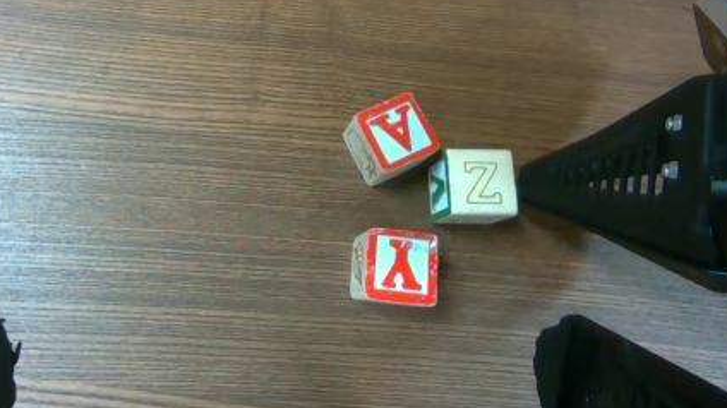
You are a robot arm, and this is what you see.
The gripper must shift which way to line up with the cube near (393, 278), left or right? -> right
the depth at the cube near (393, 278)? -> about 0.227 m
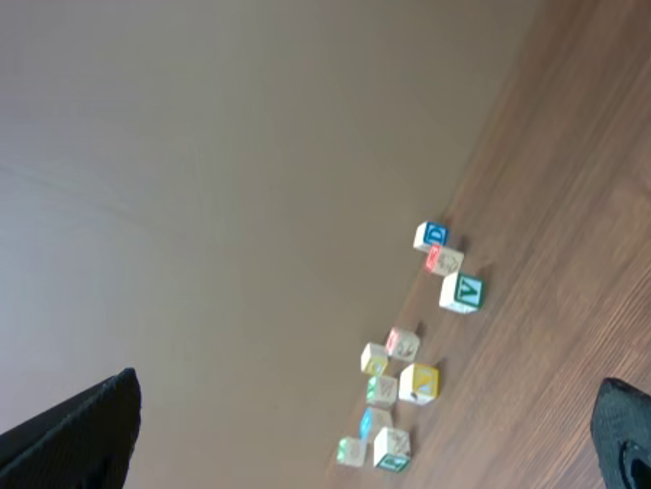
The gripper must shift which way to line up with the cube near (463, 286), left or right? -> right
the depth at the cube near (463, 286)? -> about 0.446 m
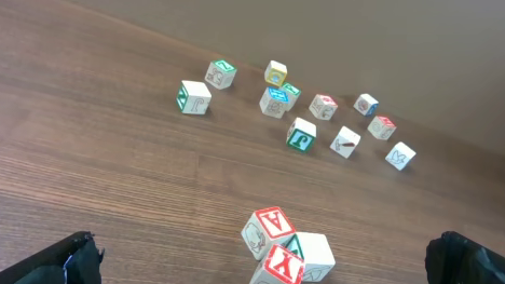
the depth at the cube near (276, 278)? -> about 0.254 m
